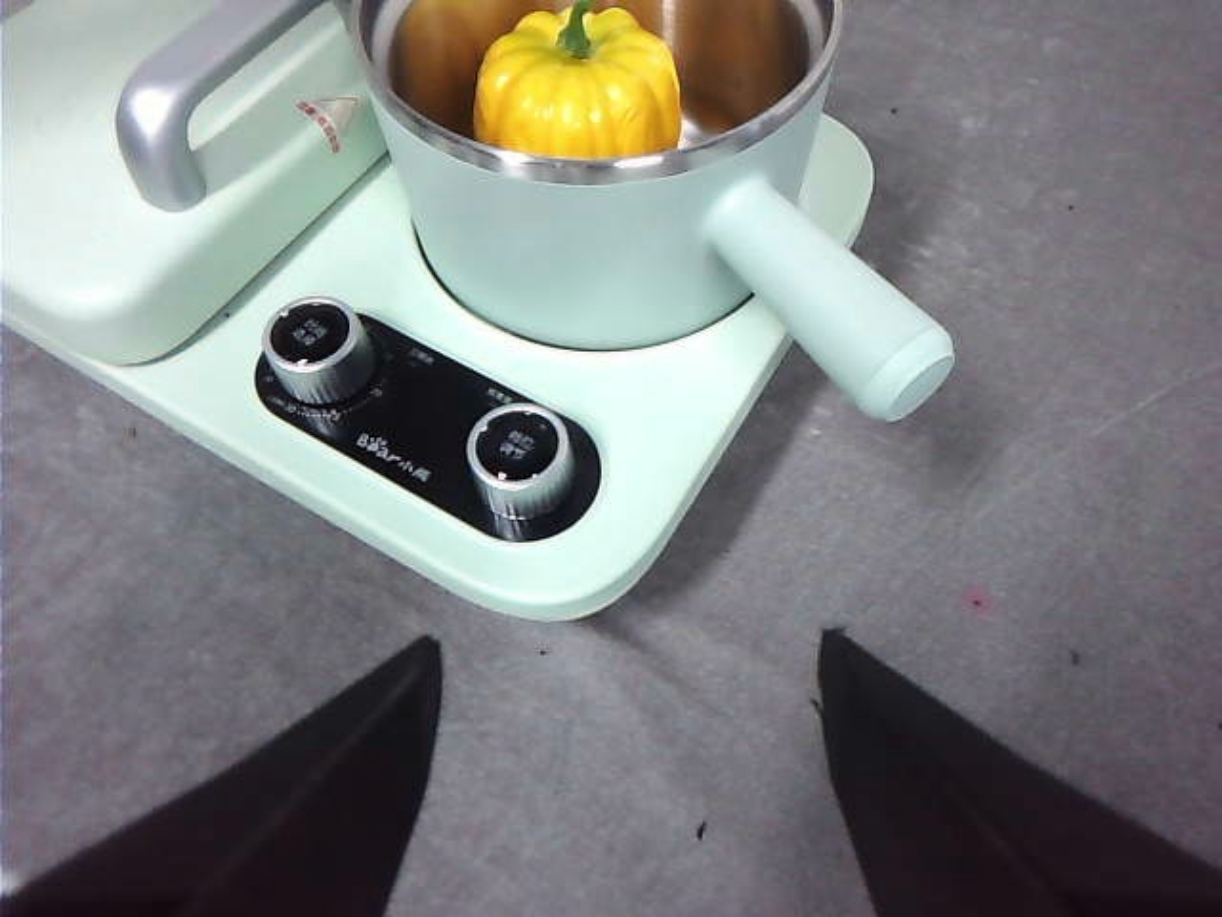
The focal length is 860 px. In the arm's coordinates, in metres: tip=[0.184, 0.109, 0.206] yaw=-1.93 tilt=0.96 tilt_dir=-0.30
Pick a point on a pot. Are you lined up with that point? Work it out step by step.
Pot: pixel (575, 253)
Spot straight below the gripper: (663, 870)
Error right in the image ≈ -0.023 m
Error up in the image ≈ 0.157 m
Image right, in the arm's axes = (cos(yaw), sin(yaw)) = (cos(-1.93), sin(-1.93)) = (-0.352, -0.936)
Image up, in the arm's axes = (-sin(yaw), cos(yaw)) = (0.936, -0.352)
Move = error right × image right + error up × image up = -0.023 × (-0.352, -0.936) + 0.157 × (0.936, -0.352) = (0.155, -0.034) m
Target = tip + move = (0.184, 0.109) + (0.155, -0.034) = (0.339, 0.075) m
Distance to move = √(0.155² + (-0.034)²) = 0.159 m
Lined up (within 0.02 m)? 0.159 ≥ 0.02, so no
